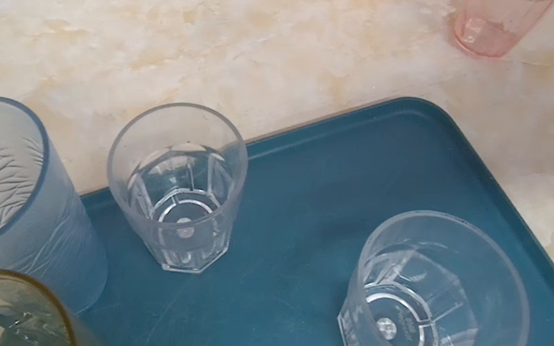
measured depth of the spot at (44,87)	394 millimetres
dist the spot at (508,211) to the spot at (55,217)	323 millimetres
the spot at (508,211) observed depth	371 millimetres
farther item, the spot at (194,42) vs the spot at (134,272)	the spot at (194,42)
